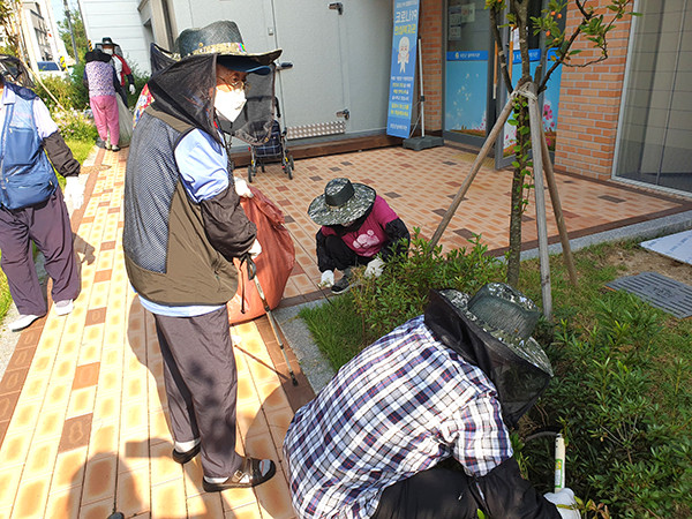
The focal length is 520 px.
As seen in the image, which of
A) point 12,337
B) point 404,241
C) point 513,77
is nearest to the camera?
point 404,241

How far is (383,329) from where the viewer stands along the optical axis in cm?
310

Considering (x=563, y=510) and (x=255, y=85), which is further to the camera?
(x=255, y=85)

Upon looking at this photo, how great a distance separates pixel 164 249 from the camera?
2.04 m

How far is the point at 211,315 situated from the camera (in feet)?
7.15

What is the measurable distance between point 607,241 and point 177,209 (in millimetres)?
4069

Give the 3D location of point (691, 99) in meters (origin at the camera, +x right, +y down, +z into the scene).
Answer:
(3.63, -1.68, 5.45)

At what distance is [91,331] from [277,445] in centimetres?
209

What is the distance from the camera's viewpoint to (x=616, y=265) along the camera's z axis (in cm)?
438

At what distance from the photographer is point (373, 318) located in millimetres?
3047

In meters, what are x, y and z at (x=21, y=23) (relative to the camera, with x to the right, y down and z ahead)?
(-7.85, -5.70, 12.53)

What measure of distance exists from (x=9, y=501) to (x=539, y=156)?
334 cm

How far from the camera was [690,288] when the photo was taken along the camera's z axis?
3957 millimetres

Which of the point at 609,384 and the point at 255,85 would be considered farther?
the point at 255,85

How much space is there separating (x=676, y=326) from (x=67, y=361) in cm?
416

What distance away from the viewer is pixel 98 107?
992 cm

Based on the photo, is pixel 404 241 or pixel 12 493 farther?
pixel 404 241

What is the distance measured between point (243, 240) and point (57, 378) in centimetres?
219

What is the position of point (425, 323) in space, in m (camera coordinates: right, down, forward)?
(0.28, 0.22, 1.80)

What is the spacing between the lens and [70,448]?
2854 millimetres

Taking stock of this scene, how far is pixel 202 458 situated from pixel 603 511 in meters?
1.69

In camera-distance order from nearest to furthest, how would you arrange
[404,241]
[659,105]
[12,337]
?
[404,241] < [12,337] < [659,105]

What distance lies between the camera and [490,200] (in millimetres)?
6168
